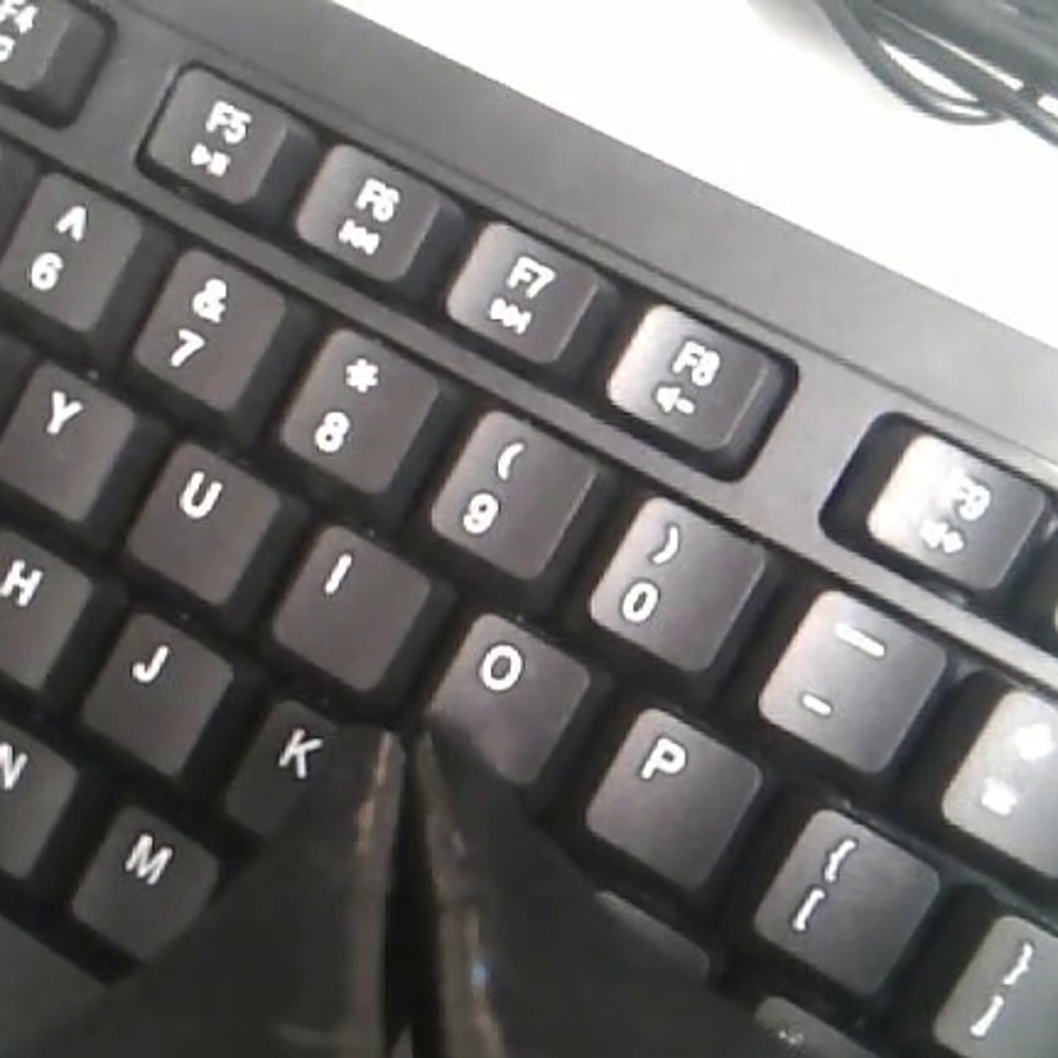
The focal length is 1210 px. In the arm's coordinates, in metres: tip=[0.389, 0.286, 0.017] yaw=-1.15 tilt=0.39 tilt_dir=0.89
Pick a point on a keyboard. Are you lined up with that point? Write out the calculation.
Keyboard: at (133, 398)
Spot straight below the gripper: (420, 855)
Gap right in the picture ≈ -0.035 m
Gap up in the picture ≈ 0.049 m
Picture right, in the arm's axes = (cos(yaw), sin(yaw)) = (cos(-1.15), sin(-1.15)) = (0.408, -0.913)
Picture up, in the arm's axes = (-sin(yaw), cos(yaw)) = (0.913, 0.408)
Move = gap right × picture right + gap up × picture up = -0.035 × (0.408, -0.913) + 0.049 × (0.913, 0.408) = (0.030, 0.052) m
New position = tip + move = (0.389, 0.286) + (0.030, 0.052) = (0.419, 0.338) m
Length of the move = √(0.030² + 0.052²) = 0.060 m
Lined up (within 0.02 m)? 0.060 ≥ 0.02, so no
